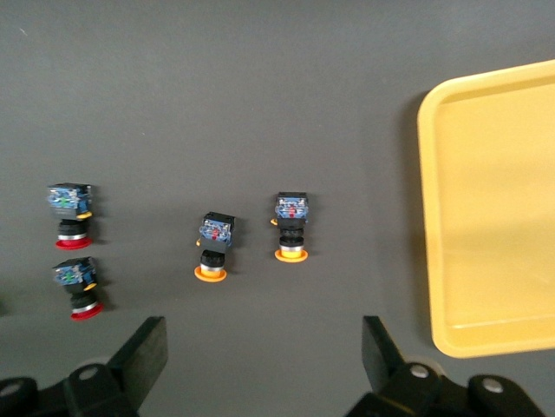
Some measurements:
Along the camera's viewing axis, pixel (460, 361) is 45.4 cm out.
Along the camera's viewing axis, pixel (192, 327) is 46.5 cm out.
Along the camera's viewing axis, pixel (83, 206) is 40.6 cm out.
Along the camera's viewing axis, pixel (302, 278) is 43.3 cm out.
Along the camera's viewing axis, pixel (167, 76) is 37.0 cm out.
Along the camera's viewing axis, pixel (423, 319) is 43.7 cm out.
